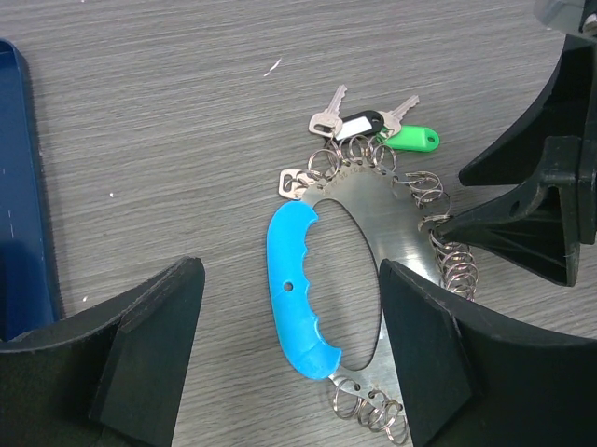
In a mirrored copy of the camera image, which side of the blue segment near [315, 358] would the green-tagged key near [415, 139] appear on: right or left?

left

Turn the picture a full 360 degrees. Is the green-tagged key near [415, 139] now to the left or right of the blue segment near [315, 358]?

right

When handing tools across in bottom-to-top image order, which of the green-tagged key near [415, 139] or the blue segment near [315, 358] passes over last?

the green-tagged key

